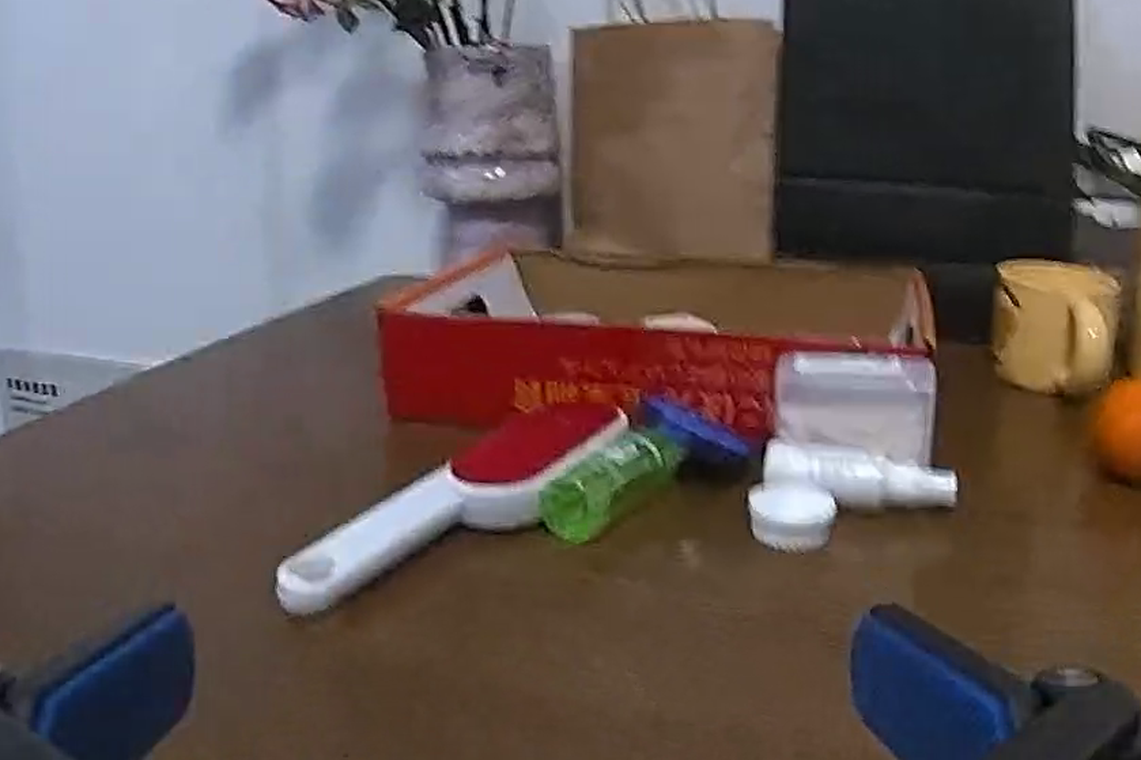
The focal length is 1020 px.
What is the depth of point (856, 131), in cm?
78.7
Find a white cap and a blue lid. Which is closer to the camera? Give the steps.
White cap: at (792, 520), depth ≈ 44.5 cm
Blue lid: at (694, 433), depth ≈ 49.9 cm
Comparison: 44.5 < 49.9
Answer: white cap
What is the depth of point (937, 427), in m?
0.594
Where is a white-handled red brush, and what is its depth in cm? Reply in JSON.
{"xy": [441, 501], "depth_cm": 45.9}
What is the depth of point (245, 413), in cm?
65.1
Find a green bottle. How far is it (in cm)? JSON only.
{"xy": [611, 487], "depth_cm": 46.5}
